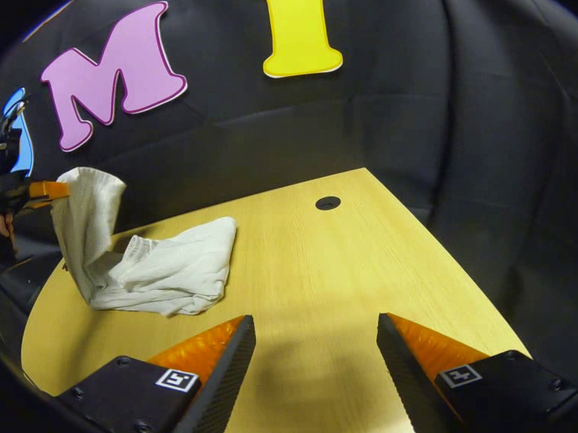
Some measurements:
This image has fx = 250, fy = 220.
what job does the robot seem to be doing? folding or unfolding a white cloth
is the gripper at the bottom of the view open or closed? it's open
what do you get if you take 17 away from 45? 45 minus 17 is 28.
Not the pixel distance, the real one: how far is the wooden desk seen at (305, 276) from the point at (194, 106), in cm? 43 cm
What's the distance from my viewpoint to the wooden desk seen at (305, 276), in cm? 36 cm
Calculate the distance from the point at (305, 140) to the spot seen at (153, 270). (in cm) 46 cm
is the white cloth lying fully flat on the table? no, part of it is lifted up at the left side.
